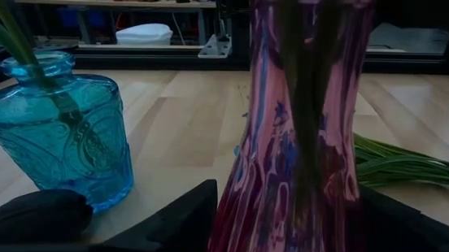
Along the gripper's pointing direction, how far is the fingertip plane from the dark bud @ column 40, row 215? Use a full sentence.

For the fingertips to be even with the dark bud @ column 40, row 215, the arm must advance 2.3 centimeters.

Compute the x-y correction (gripper frame, no approach) needed to point the gripper at the dark bud @ column 40, row 215. Use a full sentence.

Lining the jaws up with the dark bud @ column 40, row 215 requires a translation of 12.9 centimeters left and 2.7 centimeters down.

teleop check: sideways distance from claw to the teal vase @ column 68, row 129? Use a full sentence.

The sideways correction needed to align the end effector with the teal vase @ column 68, row 129 is 11.9 centimeters left.

